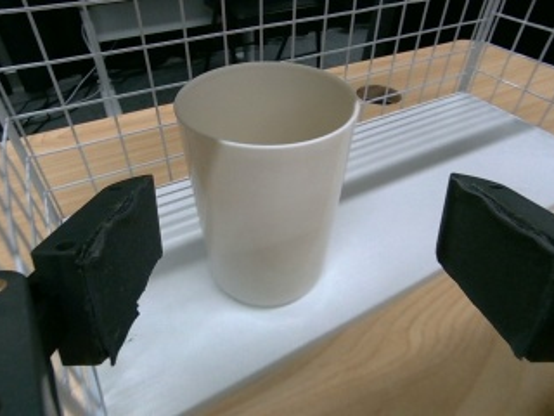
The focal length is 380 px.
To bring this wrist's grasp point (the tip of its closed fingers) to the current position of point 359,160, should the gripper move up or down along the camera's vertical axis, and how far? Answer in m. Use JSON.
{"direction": "up", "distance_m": 0.033}

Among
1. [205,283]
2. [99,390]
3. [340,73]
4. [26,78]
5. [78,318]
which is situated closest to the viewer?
[78,318]

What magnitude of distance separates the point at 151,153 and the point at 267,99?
17.1 centimetres

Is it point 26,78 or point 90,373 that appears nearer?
point 90,373

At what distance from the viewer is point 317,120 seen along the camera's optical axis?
0.18 metres

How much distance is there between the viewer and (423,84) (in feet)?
1.47

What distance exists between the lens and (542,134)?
34.1cm

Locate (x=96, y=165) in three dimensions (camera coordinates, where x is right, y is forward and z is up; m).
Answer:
(-0.149, 0.308, 0.035)

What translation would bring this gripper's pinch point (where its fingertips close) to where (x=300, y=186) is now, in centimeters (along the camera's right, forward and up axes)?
(0.5, 3.5, 0.4)

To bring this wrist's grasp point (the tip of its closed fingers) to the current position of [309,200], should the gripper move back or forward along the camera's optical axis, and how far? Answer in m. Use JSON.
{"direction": "forward", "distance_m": 0.042}

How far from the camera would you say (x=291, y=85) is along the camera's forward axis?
7.00 inches

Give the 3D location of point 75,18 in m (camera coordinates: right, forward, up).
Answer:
(-0.958, 1.764, 0.901)

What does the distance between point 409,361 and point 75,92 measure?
6.570 ft

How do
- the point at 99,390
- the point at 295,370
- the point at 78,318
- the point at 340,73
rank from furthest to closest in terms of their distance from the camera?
the point at 340,73 → the point at 295,370 → the point at 99,390 → the point at 78,318

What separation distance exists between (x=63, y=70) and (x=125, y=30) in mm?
526

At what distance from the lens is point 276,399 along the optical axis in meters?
0.18

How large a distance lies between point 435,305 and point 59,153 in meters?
0.32

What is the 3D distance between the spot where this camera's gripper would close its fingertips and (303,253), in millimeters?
73

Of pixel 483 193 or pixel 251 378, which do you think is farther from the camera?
pixel 251 378

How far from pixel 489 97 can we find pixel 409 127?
0.16 m

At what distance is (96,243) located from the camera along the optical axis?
0.226ft

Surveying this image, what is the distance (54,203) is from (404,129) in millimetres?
288

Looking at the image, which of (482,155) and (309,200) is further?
(482,155)

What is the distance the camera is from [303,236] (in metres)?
0.17

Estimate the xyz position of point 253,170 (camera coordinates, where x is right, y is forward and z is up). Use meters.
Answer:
(-0.008, 0.134, 0.013)

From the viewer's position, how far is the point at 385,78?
1.466ft

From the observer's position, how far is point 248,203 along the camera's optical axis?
14.7 cm
